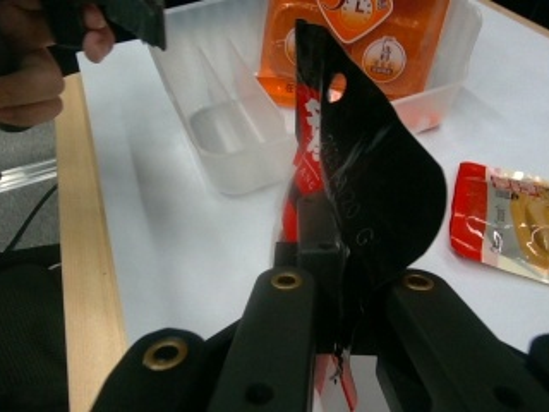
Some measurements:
How distant is the spot at pixel (395,57) from the tray at (222,136)? Tell me briefly. -> Best guess: 16.3 centimetres.
Could you work out the distance between the pouch at (368,187) and the spot at pixel (440,239)? Tell me briefly. -> Straight line: 20.2 centimetres.
is the pouch at (368,187) further away than 13 centimetres from cam
Return a boolean. -> False
